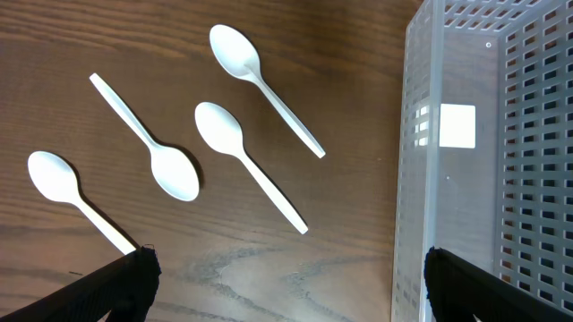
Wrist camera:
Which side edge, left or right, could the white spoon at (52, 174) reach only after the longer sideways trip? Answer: Right
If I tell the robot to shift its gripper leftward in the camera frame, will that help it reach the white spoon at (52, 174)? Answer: Yes
